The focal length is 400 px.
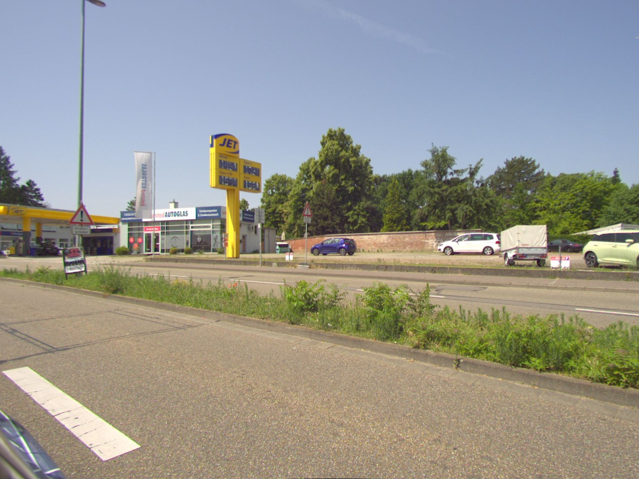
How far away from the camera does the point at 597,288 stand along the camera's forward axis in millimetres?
11174

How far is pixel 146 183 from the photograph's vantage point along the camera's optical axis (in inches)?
1202

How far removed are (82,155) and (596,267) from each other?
62.4ft

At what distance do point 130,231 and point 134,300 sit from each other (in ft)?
127

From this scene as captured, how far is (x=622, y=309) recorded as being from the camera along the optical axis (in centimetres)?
797

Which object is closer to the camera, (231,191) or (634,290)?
(634,290)

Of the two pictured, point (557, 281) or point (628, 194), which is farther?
point (628, 194)

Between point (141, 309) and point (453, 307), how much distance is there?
7.24 m

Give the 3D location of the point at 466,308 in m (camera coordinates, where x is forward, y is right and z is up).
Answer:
(8.59, 3.22, -1.46)

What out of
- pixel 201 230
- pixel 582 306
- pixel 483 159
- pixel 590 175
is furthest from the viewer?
pixel 590 175

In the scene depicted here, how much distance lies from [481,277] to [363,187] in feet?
182

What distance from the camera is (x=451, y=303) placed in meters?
9.11

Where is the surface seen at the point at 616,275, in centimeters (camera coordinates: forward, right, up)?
(1296, 997, -118)

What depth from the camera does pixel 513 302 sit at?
30.3 feet

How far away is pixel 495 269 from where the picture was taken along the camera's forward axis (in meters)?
15.2

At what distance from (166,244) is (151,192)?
497 inches

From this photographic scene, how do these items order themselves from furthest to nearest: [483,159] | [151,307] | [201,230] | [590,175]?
[590,175] → [201,230] → [483,159] → [151,307]

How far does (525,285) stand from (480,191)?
26753 mm

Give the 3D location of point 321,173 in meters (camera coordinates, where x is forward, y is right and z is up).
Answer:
(62.44, 0.30, 10.04)

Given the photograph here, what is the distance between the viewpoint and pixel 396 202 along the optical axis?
54.6 m

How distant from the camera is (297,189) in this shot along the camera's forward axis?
238 ft

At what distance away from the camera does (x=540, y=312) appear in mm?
7817

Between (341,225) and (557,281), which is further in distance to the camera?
(341,225)
